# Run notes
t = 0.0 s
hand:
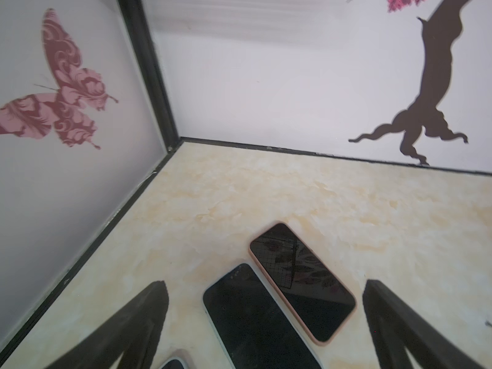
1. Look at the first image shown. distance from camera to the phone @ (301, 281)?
27.0 cm
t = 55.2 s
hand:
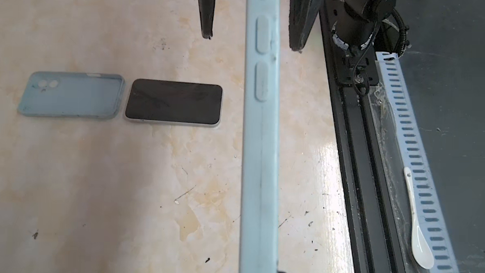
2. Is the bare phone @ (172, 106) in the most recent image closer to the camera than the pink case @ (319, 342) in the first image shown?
no
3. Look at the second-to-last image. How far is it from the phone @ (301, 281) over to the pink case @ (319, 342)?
6.3 cm
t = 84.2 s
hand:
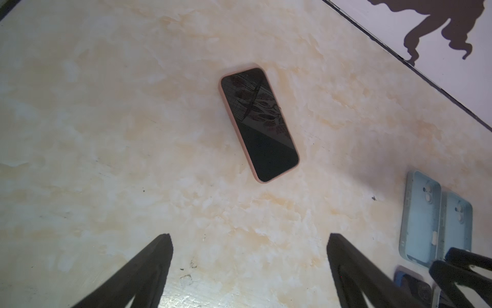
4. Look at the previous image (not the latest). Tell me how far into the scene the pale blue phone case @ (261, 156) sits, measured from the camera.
7.7 cm
